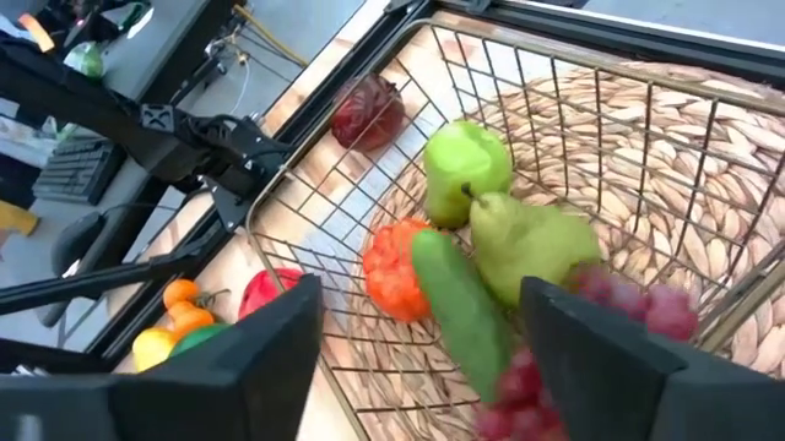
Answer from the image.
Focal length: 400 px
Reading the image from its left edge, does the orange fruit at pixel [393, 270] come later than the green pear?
No.
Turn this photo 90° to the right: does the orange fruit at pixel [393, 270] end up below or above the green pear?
Above.
